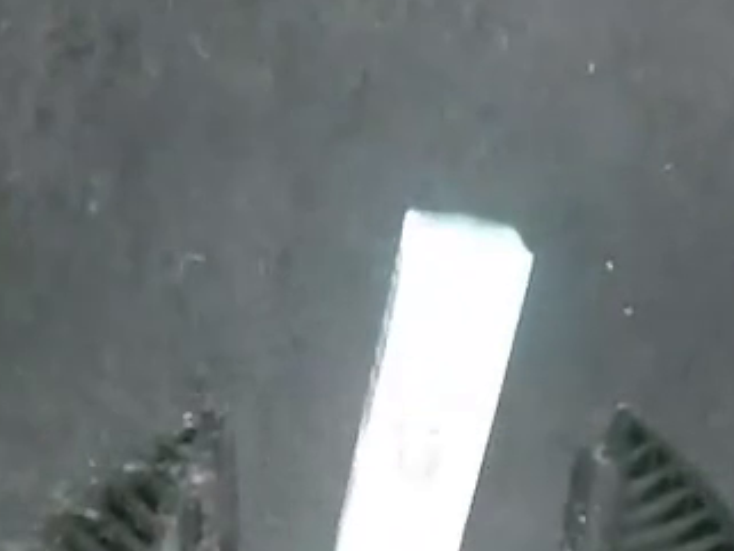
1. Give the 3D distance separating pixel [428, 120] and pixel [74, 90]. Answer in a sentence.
The actual distance between pixel [428, 120] and pixel [74, 90] is close to 4.9 centimetres.
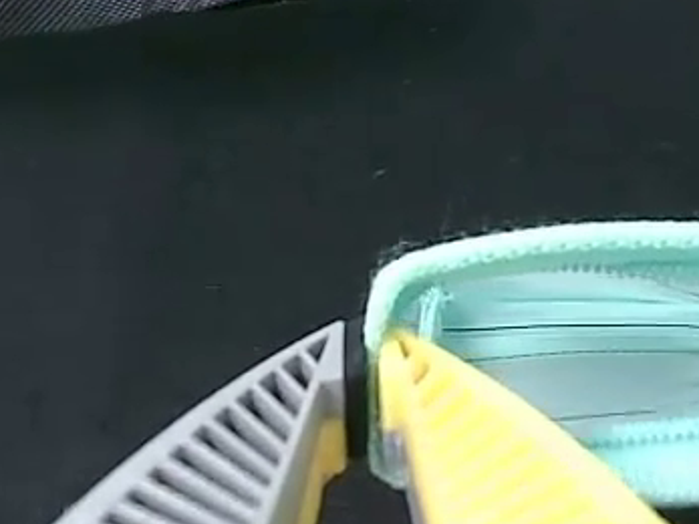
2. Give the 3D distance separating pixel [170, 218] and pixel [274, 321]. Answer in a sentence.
The actual distance between pixel [170, 218] and pixel [274, 321] is close to 7.9 centimetres.
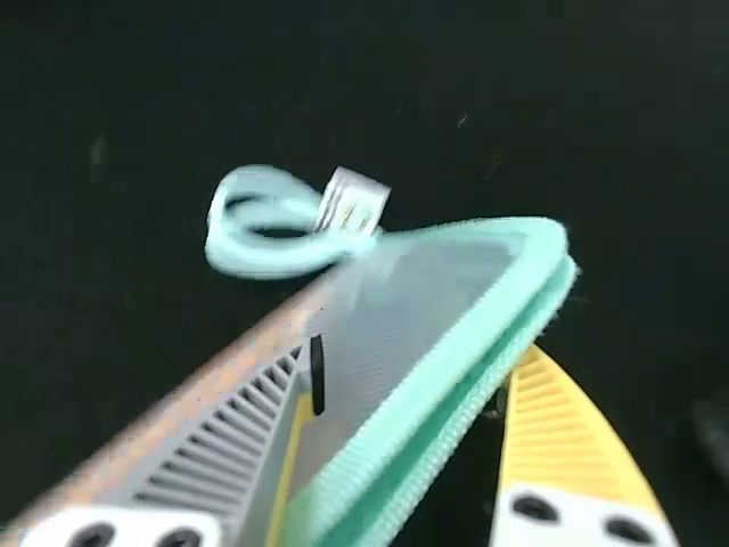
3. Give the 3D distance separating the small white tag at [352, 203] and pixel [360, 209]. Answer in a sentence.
The actual distance between the small white tag at [352, 203] and pixel [360, 209] is close to 0.5 centimetres.
